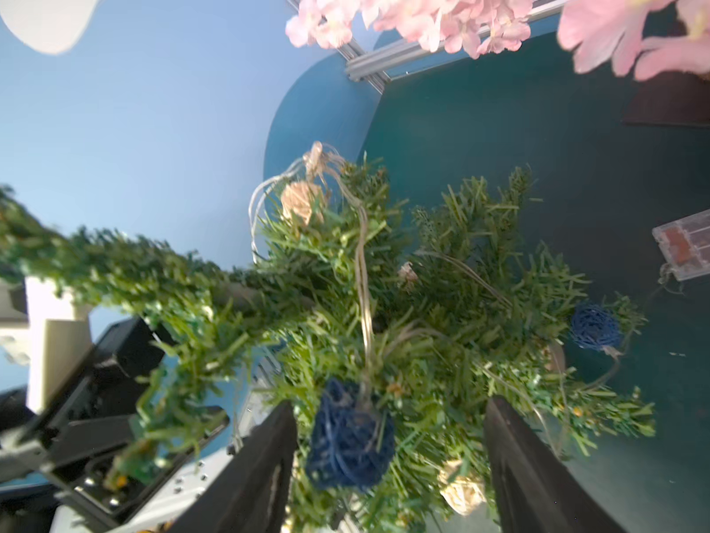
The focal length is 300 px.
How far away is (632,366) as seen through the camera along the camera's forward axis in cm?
27.0

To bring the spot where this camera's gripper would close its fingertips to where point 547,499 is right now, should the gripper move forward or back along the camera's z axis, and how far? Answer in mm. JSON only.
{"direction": "back", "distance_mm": 36}

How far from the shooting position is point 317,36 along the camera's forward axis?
0.281 m

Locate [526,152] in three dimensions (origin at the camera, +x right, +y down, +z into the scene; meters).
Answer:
(0.256, -0.157, 0.414)

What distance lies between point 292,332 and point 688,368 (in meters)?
0.344

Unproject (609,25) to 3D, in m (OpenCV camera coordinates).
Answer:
(0.087, -0.076, 0.090)

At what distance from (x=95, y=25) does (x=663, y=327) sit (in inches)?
33.57

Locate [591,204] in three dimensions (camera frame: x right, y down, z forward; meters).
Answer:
(0.286, -0.070, 0.332)

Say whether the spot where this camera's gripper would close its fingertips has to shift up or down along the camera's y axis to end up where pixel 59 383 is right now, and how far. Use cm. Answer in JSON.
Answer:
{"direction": "down", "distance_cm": 2.2}

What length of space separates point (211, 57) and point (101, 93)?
190 millimetres

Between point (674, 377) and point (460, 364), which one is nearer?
point (460, 364)

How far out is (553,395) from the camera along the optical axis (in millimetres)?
154

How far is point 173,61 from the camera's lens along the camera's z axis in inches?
22.12

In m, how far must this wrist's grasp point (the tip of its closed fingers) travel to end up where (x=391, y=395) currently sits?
0.008

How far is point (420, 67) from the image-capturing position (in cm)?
66.1

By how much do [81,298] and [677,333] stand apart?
0.417m

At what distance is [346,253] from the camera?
129 millimetres

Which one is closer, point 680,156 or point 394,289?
point 394,289

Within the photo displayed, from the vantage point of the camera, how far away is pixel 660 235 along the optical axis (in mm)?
274

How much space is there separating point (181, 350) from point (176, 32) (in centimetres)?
65.7

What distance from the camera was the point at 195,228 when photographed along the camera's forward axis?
0.655m

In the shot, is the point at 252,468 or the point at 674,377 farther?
the point at 674,377

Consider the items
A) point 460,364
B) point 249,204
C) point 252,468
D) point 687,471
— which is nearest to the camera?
point 252,468

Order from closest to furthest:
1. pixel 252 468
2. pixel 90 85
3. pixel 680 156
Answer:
pixel 252 468
pixel 680 156
pixel 90 85

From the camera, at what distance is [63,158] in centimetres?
52.5

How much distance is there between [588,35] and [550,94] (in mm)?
417

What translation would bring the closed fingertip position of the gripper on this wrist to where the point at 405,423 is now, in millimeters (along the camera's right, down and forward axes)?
(15, 22, 45)
